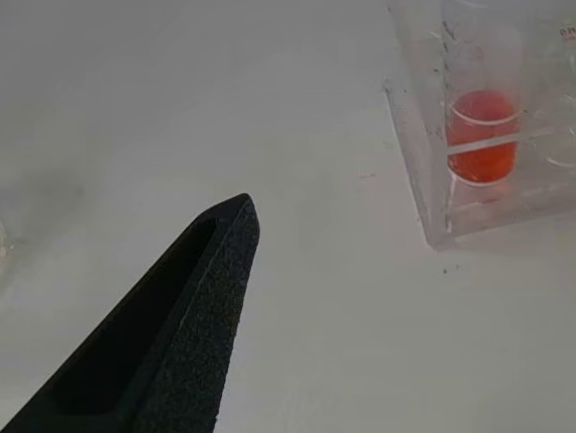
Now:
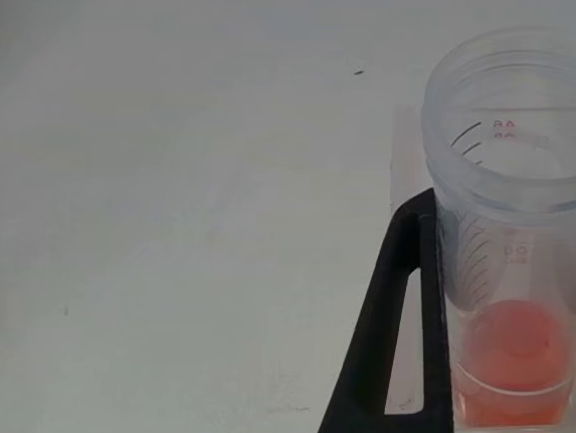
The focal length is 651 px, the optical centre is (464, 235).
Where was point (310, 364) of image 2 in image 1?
[332, 171]
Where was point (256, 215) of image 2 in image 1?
[258, 79]
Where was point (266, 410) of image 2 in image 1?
[312, 204]
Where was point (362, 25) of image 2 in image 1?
out of view
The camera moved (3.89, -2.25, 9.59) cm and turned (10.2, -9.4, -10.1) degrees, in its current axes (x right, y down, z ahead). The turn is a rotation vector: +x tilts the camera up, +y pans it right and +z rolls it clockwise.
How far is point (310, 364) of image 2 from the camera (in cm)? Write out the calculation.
In image 1: (332, 171)
Lens distortion: small
Without the rotation = (332, 171) rotated by (-10.2, 9.4, 10.1) degrees = (443, 275)
Shift in x = 443 - 310 = 133 px
Pixels from centre = 443 - 464 = -21 px
Depth = (focal length * move right - pixels from centre * move ahead) / shift = (651 * 3.89 - (-21) * 9.59) / 133 = (2532.39 - (-201.39)) / 133 = 2733.78 / 133 = 20.6 cm
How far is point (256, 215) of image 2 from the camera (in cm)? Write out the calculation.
In image 1: (258, 79)
Lens distortion: small
Without the rotation = (258, 79) rotated by (-10.2, 9.4, 10.1) degrees = (393, 178)
Shift in x = 393 - 256 = 137 px
Pixels from centre = 393 - 464 = -71 px
Depth = (focal length * move right - pixels from centre * move ahead) / shift = (651 * 3.89 - (-71) * 9.59) / 137 = (2532.39 - (-680.89)) / 137 = 3213.28 / 137 = 23.5 cm
